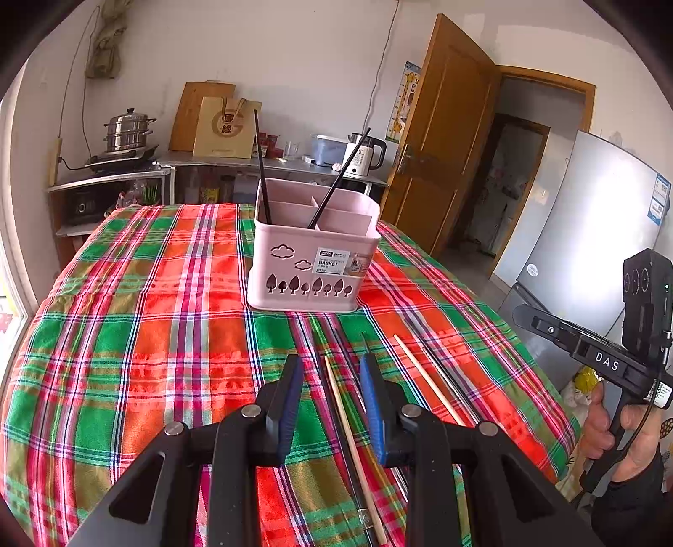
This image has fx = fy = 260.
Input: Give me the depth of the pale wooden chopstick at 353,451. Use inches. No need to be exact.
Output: 8
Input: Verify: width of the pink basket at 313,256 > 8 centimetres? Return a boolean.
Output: true
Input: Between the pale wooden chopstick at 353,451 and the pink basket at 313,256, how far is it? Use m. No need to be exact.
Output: 0.20
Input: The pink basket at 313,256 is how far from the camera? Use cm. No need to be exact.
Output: 29
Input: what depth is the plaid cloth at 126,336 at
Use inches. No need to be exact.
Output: 8
